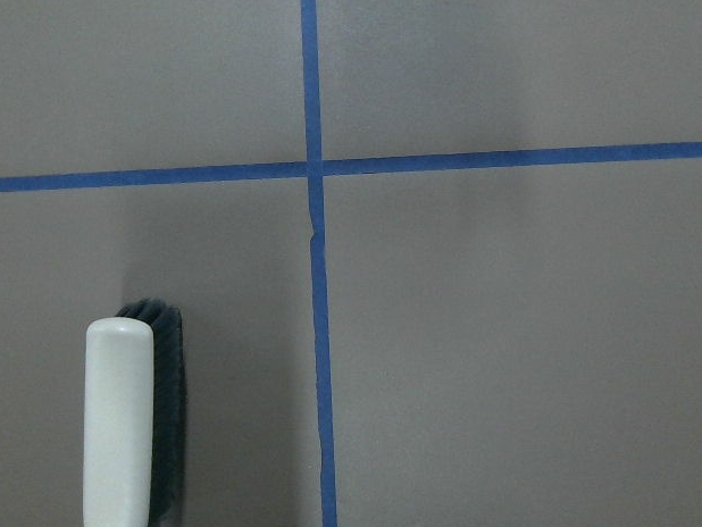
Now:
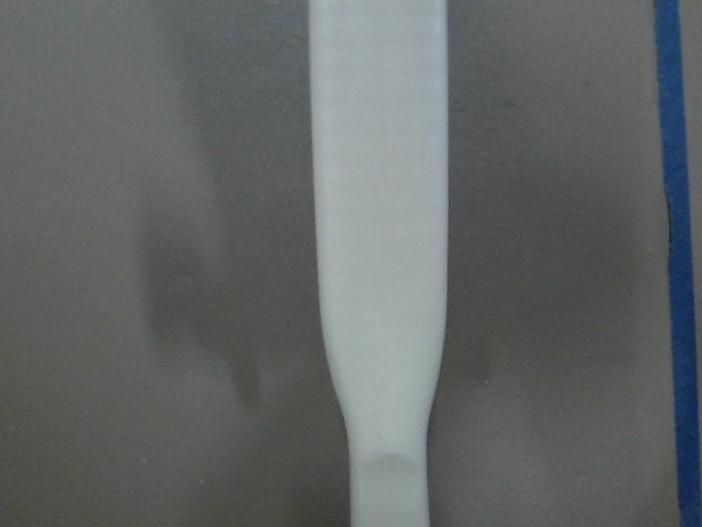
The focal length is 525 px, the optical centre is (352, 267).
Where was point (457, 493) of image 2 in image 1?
out of view
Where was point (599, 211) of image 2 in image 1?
[276, 447]
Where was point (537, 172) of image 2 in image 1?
[242, 423]
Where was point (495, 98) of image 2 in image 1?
[220, 381]
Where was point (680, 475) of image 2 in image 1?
out of view
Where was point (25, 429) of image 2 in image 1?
out of view
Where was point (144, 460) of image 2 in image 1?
out of view
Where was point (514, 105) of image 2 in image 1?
[230, 386]
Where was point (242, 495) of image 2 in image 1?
out of view
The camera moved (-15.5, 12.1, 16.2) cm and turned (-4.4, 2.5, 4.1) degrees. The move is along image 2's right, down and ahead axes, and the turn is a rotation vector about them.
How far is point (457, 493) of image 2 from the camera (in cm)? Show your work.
In image 1: out of view, so can't triangulate
Depth ≈ 21.8 cm
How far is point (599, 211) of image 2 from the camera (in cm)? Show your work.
In image 1: (276, 447)
Lens distortion: small
With the camera's turn undone = (276, 447) rotated by (4.4, -2.5, -4.1) degrees = (266, 410)
Shift in x = 266 - 599 = -333 px
Pixels from centre = 266 - 352 = -86 px
Depth = (focal length × move right - pixels from centre × move ahead) / shift = (525 × (-15.5) - (-86) × 16.2) / (-333) = (-8137.5 - (-1393.2)) / (-333) = -6744.3 / (-333) = 20.3 cm
